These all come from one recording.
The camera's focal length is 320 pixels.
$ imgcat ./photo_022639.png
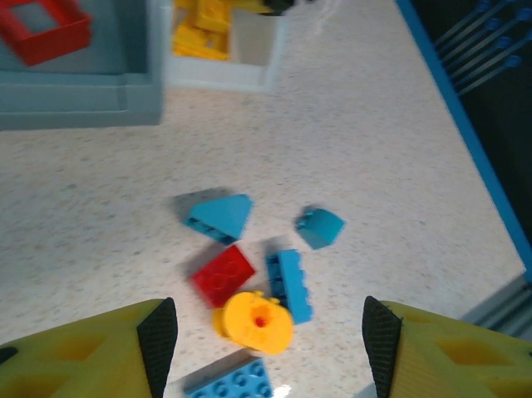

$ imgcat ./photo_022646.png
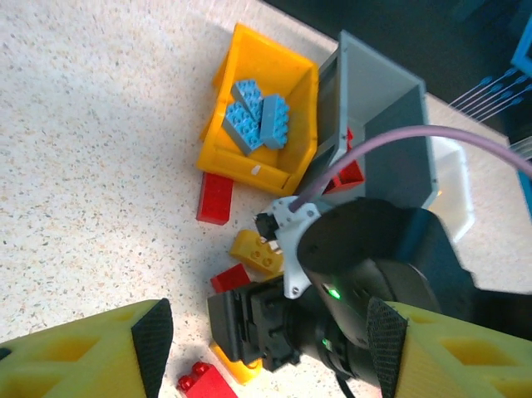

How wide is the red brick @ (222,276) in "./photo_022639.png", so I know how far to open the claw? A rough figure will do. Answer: Somewhere near 3 centimetres.
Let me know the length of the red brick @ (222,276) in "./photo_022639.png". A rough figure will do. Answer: That's around 5 centimetres.
